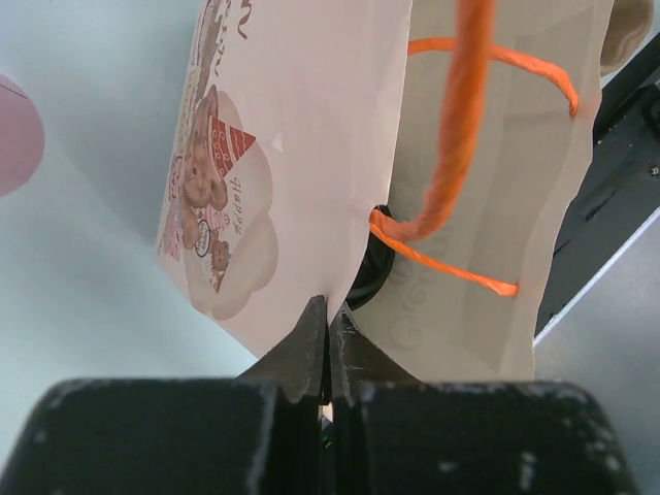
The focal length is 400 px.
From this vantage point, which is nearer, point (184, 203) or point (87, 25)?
point (184, 203)

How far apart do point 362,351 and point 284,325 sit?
0.071m

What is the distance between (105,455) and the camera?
30 millimetres

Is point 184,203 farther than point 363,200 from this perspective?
Yes

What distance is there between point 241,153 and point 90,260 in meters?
0.246

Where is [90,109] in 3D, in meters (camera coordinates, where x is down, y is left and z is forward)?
(-0.117, 0.202, 0.331)

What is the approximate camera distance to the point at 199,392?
3.4 cm

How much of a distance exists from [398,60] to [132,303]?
13.23 inches

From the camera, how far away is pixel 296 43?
0.441 ft

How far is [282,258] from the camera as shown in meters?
0.160

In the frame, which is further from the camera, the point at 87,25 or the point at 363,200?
the point at 87,25

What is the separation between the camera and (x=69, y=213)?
33.7 cm

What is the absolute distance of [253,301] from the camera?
0.579ft

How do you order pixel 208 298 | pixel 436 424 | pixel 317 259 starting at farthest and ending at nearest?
pixel 208 298
pixel 317 259
pixel 436 424

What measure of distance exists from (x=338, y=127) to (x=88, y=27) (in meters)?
0.317

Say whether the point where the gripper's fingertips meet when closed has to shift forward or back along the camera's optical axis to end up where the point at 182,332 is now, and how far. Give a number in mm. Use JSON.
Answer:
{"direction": "forward", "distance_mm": 223}

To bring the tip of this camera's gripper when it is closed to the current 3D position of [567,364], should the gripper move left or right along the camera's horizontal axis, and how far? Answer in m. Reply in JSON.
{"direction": "right", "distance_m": 0.287}

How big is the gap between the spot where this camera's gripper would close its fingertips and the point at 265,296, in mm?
33

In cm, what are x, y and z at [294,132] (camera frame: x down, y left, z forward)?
(-4.3, 1.4, 14.5)

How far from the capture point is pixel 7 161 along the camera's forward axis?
0.951ft

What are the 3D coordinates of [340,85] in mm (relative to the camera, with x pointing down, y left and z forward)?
(-50, -2, 121)

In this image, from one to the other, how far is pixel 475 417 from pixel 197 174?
0.679 ft

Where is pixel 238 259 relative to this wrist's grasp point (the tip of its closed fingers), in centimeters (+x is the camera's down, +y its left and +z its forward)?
(-1.4, 4.2, 3.7)

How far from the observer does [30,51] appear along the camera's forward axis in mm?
317

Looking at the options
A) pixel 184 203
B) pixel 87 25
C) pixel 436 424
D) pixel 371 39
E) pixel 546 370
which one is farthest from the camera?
pixel 546 370

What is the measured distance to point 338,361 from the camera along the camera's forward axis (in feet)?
0.283

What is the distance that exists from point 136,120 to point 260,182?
0.235m
